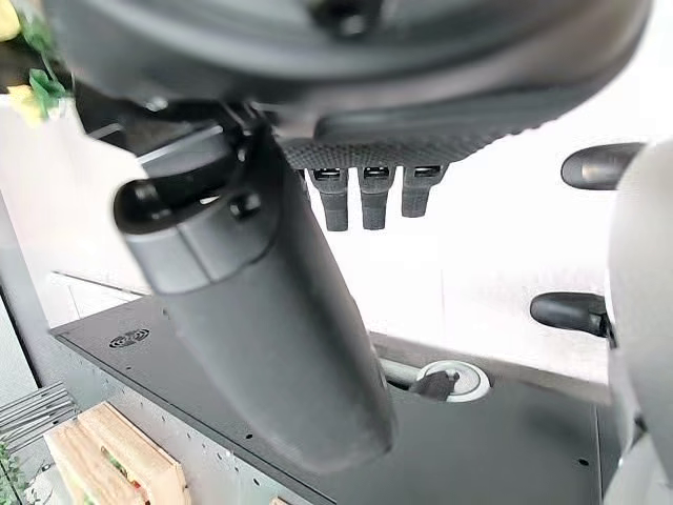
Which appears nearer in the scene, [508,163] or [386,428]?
[386,428]

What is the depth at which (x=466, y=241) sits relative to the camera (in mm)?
608

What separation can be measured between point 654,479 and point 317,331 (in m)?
0.13

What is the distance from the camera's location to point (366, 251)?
0.74 m

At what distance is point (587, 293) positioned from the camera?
20.66 inches

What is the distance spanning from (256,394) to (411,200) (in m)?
0.13

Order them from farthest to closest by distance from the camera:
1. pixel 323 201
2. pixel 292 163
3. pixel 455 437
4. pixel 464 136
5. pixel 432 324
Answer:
1. pixel 432 324
2. pixel 455 437
3. pixel 323 201
4. pixel 292 163
5. pixel 464 136

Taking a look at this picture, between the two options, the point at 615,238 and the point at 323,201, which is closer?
the point at 615,238

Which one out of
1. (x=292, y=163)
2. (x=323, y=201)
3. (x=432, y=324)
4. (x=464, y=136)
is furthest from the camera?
(x=432, y=324)

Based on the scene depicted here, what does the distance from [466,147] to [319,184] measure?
7.2cm

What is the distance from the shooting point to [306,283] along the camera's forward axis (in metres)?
0.06

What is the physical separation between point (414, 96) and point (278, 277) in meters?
0.04

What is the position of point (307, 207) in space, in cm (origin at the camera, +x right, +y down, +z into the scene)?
(-0.6, -1.2, 6.8)

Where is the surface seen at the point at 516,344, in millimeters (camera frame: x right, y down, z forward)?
(352, 157, 608)

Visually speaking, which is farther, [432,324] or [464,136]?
[432,324]

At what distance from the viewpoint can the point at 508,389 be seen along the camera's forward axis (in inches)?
22.52

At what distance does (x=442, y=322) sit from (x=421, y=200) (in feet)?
1.88

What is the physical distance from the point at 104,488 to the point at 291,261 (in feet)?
2.89

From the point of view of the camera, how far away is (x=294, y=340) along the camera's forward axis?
0.210ft

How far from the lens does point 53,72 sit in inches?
10.01

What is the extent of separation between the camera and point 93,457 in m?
0.73

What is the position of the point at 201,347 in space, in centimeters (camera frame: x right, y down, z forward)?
(-2.6, 1.7, 6.3)

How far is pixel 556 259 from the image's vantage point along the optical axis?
1.760 ft
